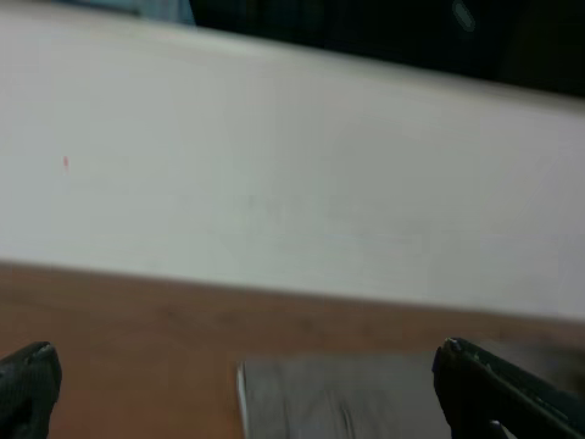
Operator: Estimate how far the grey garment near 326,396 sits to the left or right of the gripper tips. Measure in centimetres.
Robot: Right by 8.4 cm
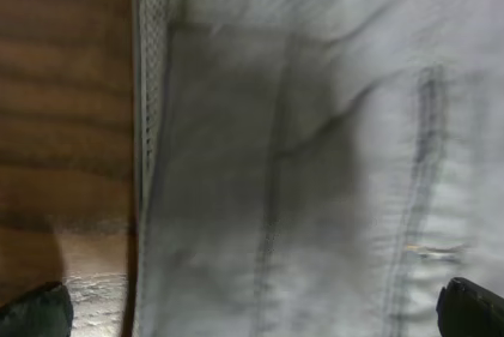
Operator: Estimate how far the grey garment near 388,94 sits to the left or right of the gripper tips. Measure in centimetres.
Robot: Right by 5.5 cm
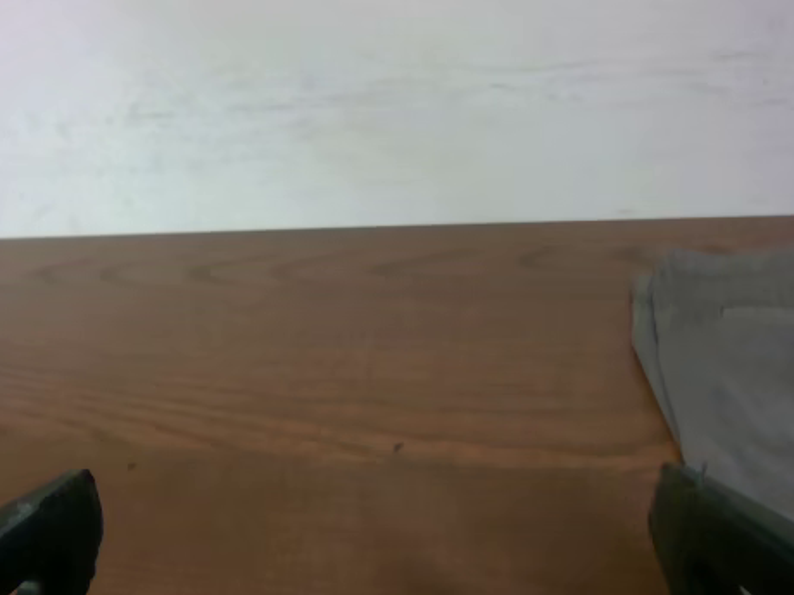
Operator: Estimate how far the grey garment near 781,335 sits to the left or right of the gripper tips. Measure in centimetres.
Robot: Right by 27.5 cm
